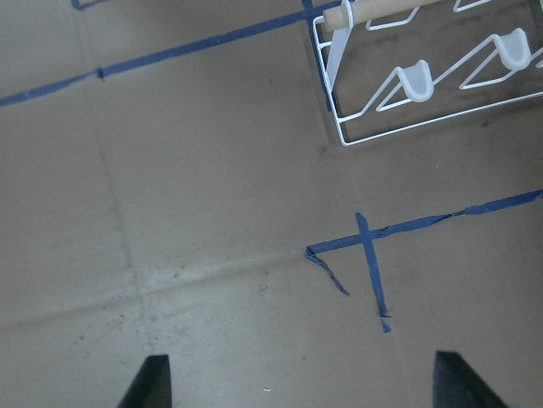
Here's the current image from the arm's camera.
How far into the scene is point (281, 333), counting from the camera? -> ~18.2 inches.
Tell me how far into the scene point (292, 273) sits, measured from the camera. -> ~18.1 inches.
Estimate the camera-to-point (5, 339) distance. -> ~19.1 inches.
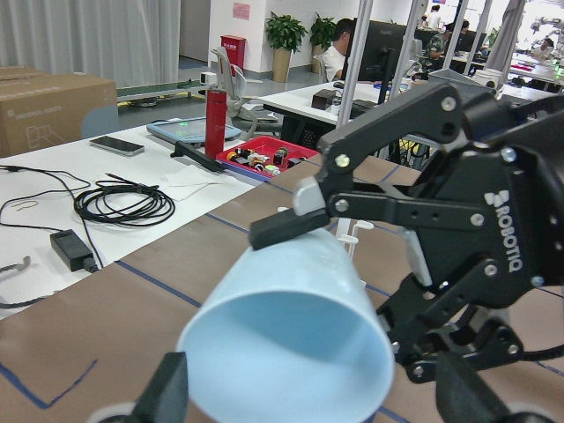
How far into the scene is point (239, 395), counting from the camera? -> ~6.8 inches.
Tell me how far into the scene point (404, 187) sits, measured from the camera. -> ~7.8 inches.
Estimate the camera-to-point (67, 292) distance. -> ~24.5 inches.
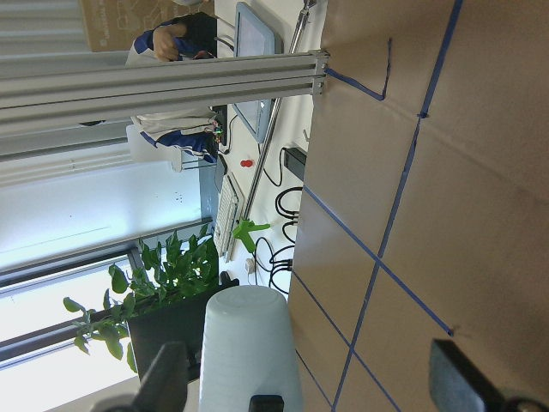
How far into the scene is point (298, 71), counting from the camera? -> ~24.5 inches.
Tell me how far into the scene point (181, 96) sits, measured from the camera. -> ~21.8 inches.
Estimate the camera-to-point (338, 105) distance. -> ~25.6 inches.
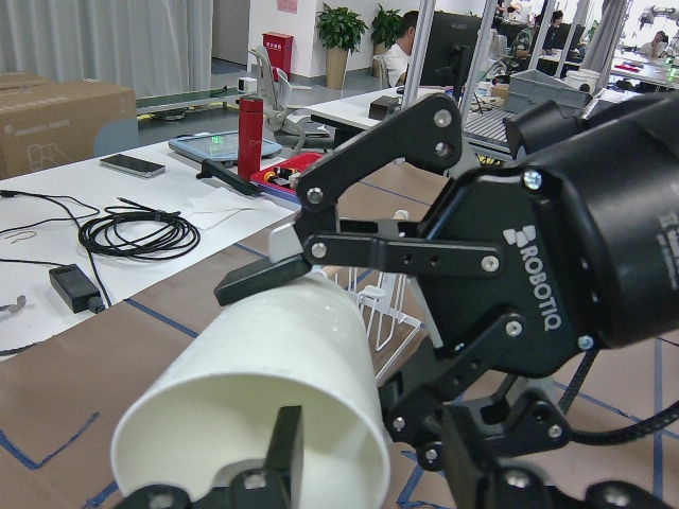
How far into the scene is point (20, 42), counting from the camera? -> ~119.9 inches.
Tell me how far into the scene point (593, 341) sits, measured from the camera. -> ~6.9 inches.
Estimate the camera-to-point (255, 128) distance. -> ~51.5 inches.
